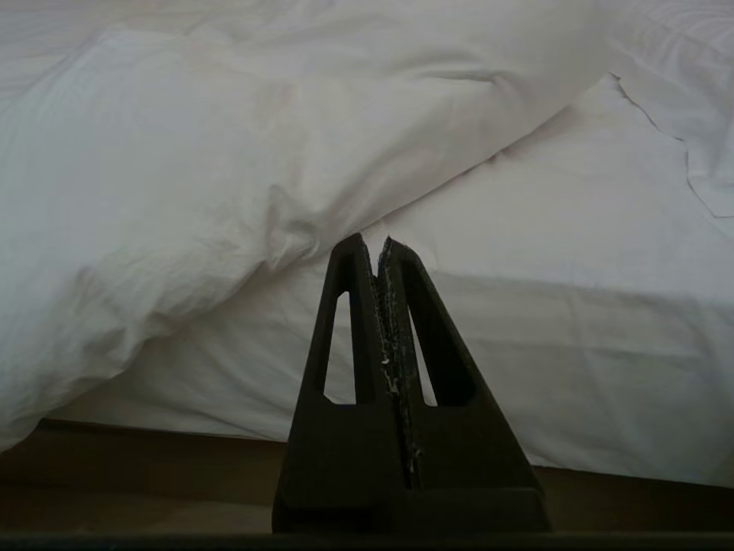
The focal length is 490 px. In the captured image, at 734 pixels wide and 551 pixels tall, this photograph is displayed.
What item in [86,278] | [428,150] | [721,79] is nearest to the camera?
[86,278]

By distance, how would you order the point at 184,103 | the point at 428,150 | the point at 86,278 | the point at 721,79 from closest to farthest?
the point at 86,278 < the point at 184,103 < the point at 428,150 < the point at 721,79

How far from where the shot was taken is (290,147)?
392 mm

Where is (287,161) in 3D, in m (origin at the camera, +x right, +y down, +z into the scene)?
(-0.063, -0.090, 0.384)

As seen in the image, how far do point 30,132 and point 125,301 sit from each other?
163 mm

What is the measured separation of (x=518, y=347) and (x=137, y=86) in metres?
0.386

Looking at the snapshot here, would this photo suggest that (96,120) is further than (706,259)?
No

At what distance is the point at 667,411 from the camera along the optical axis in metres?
0.449

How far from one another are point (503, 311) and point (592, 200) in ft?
0.486

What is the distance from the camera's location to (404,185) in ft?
1.384

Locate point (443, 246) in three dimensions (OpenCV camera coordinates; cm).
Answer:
(6.4, -2.4, 42.5)

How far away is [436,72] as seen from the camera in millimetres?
448

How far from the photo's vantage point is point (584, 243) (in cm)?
43.4

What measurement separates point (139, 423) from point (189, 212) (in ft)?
0.942

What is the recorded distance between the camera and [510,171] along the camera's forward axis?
497 mm

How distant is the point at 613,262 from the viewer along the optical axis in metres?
0.422

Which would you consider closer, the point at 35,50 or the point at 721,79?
the point at 721,79

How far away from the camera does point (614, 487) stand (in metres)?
0.537

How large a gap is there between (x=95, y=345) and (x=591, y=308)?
39.7 centimetres

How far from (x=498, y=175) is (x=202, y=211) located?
0.284 meters

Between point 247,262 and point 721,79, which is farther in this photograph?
point 721,79

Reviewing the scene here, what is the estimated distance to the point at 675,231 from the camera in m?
0.442

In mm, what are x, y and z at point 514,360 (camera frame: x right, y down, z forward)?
(129, 75, 436)
